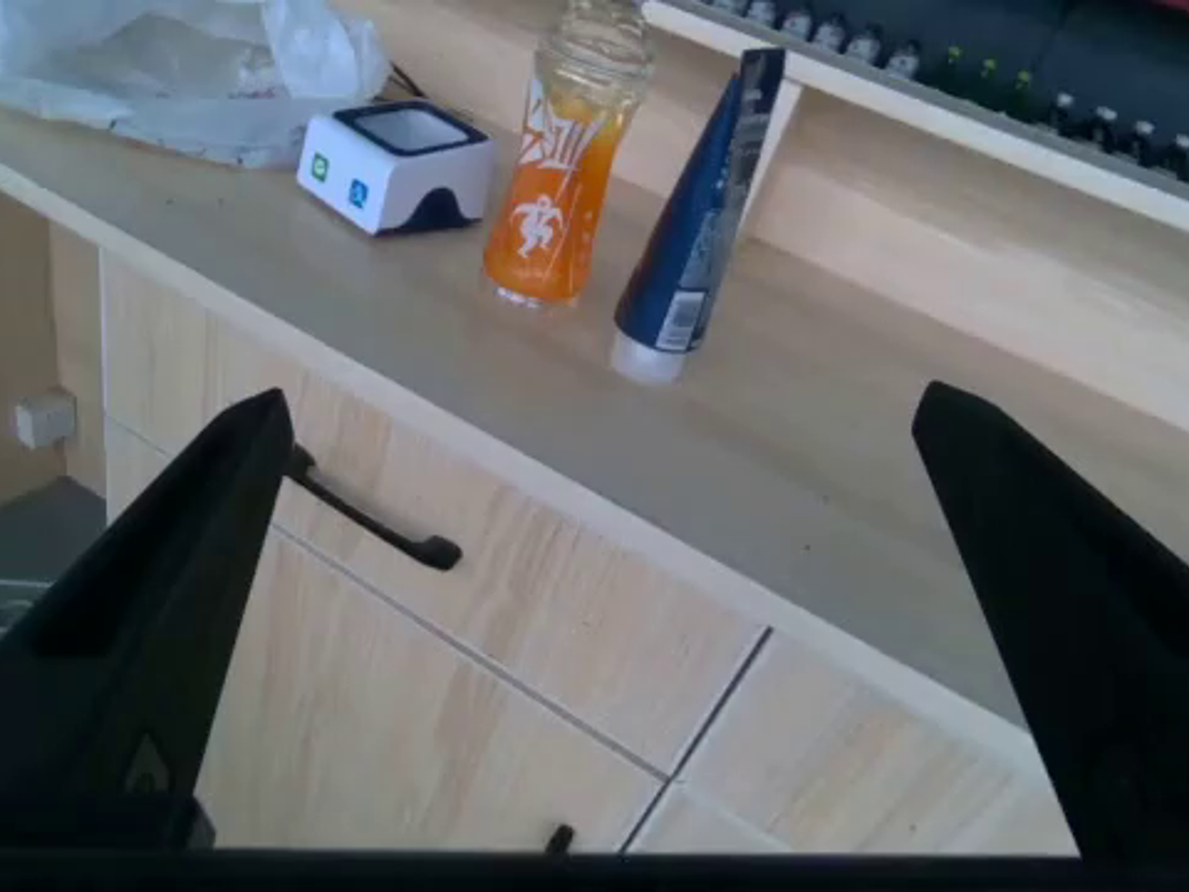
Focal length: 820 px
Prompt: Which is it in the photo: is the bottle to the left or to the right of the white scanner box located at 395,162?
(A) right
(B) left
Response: (A) right

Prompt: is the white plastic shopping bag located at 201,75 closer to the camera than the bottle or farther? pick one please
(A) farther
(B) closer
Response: (A) farther

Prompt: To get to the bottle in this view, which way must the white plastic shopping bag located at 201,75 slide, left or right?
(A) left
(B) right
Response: (B) right

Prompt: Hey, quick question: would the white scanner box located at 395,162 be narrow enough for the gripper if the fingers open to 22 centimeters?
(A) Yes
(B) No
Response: (A) Yes

